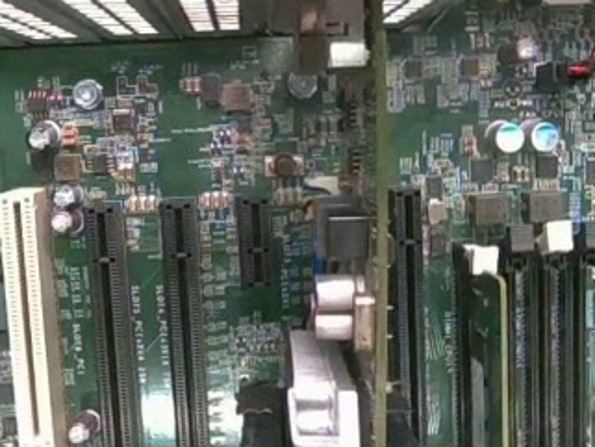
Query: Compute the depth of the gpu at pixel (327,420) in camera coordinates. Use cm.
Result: 12.8
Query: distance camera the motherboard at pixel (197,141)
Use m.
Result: 0.199
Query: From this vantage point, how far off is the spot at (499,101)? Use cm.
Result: 20.4
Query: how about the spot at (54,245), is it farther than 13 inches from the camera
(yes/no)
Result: no
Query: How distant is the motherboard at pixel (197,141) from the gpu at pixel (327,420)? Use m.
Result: 0.097
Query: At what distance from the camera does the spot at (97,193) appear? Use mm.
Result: 198
